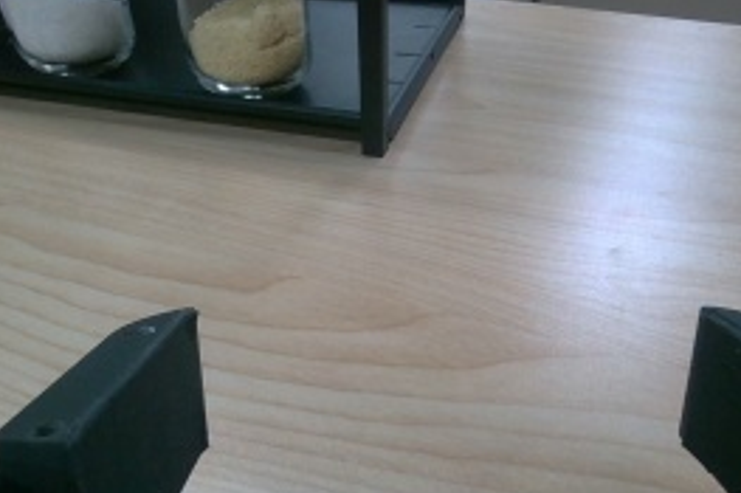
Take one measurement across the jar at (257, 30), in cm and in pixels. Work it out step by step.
Physical span ≈ 5.6 cm
Endpoints: (181, 30), (305, 30)
Apparent span = 305 - 181 = 124 px
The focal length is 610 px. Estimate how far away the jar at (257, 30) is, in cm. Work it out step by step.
Distance from the camera = focal length × physical span / apparent span = 610 × 5.6 / 124 = 27.5 cm
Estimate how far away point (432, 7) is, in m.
0.403
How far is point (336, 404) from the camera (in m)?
0.176
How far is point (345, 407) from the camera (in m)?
0.175
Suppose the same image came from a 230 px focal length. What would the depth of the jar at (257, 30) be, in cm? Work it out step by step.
Distance from the camera = focal length × physical span / apparent span = 230 × 5.6 / 124 = 10.4 cm
